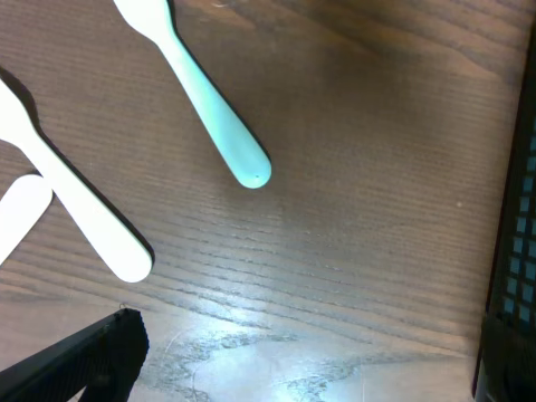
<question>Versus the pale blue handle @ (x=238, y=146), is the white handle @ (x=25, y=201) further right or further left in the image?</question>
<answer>Left</answer>
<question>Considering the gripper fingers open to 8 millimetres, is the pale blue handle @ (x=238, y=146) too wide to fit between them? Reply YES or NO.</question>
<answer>YES</answer>
